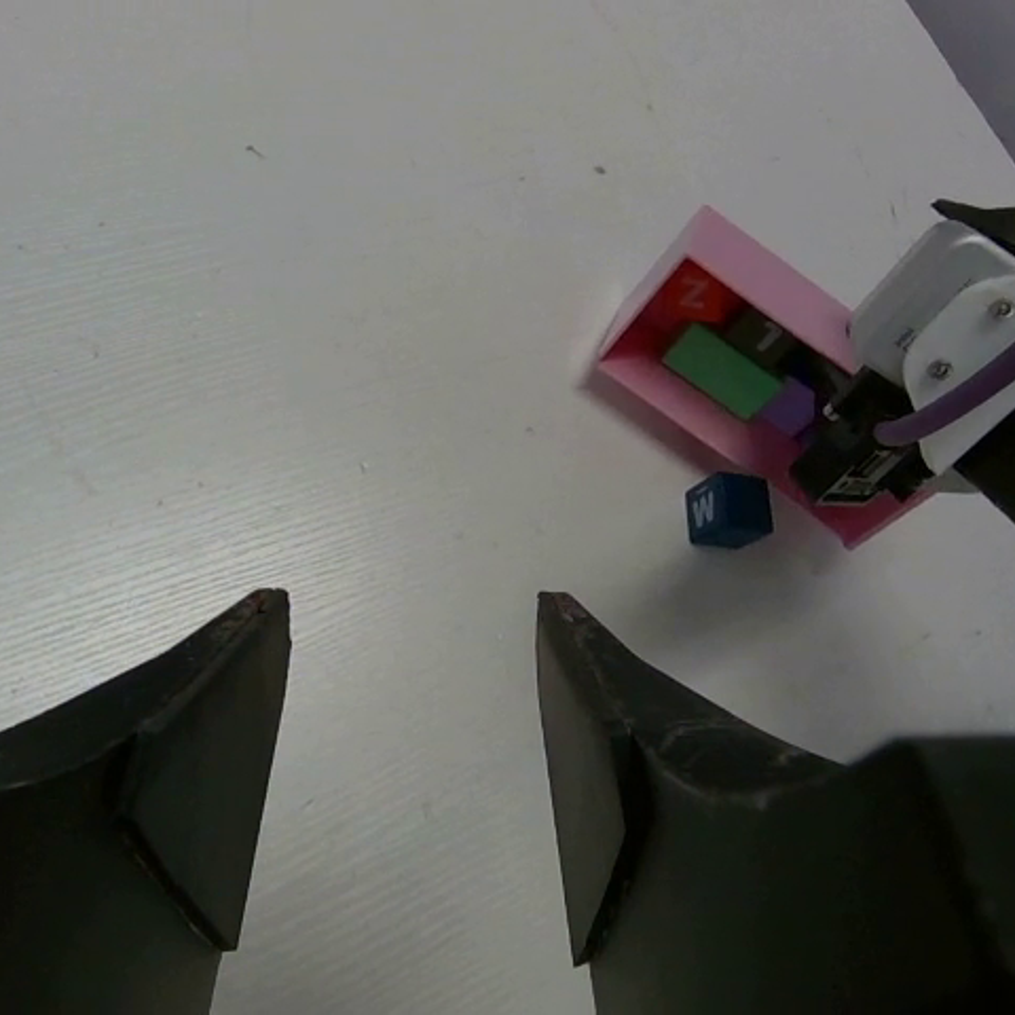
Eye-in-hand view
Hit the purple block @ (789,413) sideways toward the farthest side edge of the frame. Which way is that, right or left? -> left
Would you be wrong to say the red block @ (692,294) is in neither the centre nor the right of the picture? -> yes
